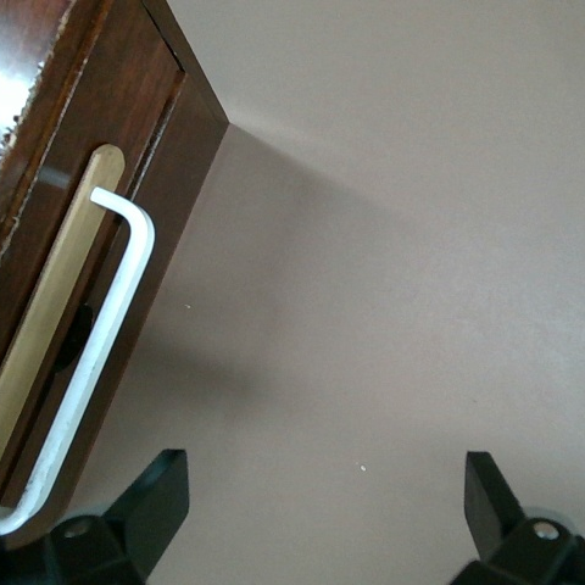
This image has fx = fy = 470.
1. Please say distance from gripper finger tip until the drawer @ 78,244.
Around 157 millimeters
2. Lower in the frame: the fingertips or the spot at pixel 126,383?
The fingertips
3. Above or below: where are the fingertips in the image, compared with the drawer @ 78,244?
Below
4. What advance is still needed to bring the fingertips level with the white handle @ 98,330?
Around 53 millimeters
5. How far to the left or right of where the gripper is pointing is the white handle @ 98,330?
Left by 107 millimeters
